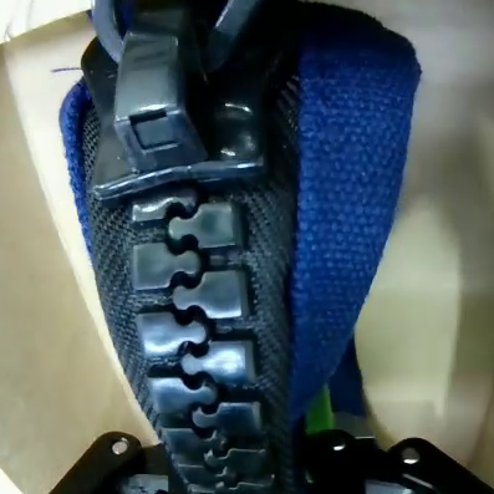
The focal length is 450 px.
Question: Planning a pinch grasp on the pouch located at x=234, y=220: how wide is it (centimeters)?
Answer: Approx. 4.2 cm

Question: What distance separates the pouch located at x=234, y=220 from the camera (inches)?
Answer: Approx. 2.3 in

